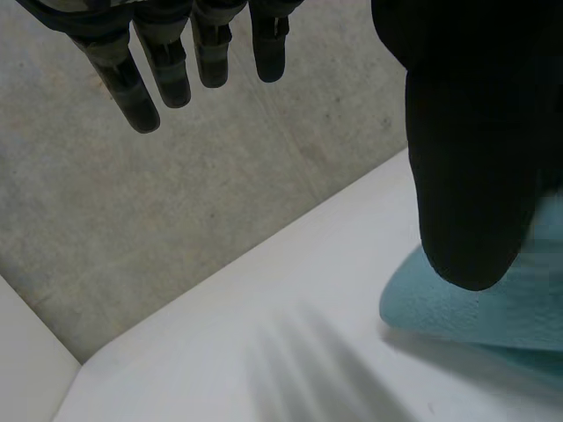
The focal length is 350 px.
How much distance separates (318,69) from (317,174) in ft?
0.79

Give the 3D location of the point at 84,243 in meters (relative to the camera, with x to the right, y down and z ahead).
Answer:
(-0.440, 0.067, 0.764)

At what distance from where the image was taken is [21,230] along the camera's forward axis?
0.73 metres

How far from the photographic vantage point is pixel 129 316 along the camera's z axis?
832 mm

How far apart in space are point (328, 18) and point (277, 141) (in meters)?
0.29

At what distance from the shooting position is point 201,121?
74.9 centimetres

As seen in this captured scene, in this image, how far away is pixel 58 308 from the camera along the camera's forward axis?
78.7 cm

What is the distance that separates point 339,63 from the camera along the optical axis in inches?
30.73

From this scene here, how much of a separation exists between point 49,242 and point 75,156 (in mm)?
199

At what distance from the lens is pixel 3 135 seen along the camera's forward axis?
0.68m

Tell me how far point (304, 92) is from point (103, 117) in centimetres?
43.4

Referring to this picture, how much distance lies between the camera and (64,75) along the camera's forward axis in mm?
675

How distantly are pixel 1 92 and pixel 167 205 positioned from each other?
37.5cm

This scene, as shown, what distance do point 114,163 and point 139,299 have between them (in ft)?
1.07

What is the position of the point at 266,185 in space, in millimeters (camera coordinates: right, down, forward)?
(-38, -66, 820)

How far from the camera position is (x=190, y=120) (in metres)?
0.74

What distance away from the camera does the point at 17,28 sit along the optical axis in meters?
0.64

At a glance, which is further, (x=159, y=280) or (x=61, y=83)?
(x=159, y=280)

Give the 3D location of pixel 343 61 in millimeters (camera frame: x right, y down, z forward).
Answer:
(139, -347, 780)
